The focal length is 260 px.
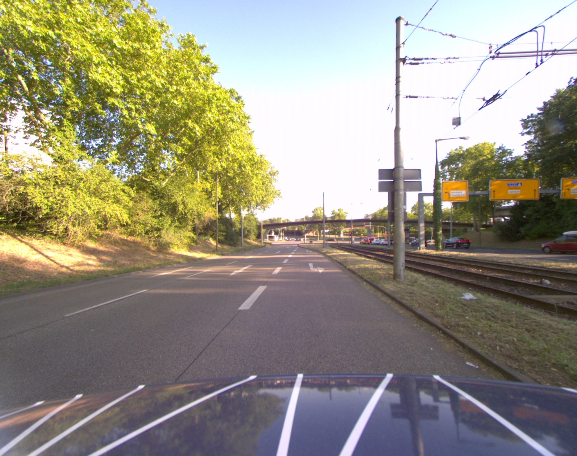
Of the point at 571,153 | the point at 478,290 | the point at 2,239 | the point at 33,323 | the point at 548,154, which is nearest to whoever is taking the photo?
the point at 33,323

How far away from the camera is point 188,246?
30821 mm

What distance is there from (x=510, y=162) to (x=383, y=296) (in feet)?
140

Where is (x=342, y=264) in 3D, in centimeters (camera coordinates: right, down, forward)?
(309, 211, 1487)

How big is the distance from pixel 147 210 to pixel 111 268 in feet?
32.6

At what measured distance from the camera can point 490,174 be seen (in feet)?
120

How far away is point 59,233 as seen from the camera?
16399mm

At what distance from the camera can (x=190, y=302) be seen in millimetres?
7400

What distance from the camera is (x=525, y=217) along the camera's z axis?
121 ft

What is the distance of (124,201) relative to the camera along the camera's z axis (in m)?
17.3

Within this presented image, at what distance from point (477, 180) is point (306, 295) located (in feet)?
166

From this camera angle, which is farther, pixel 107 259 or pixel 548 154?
pixel 548 154

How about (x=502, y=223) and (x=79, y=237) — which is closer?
(x=79, y=237)

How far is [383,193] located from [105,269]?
14.8 m

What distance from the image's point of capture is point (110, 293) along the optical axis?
933cm

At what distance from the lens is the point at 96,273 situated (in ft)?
44.2

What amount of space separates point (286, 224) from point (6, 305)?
70.4 metres

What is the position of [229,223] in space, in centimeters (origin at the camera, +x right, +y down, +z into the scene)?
(-986, -72, 4561)

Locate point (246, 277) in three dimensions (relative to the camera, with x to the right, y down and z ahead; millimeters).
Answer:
(-1895, 2274, 12012)

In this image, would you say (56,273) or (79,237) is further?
(79,237)

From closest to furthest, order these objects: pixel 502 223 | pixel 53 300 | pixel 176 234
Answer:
pixel 53 300, pixel 176 234, pixel 502 223

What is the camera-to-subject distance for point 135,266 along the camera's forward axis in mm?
16574

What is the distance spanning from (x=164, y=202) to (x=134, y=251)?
20.9 ft
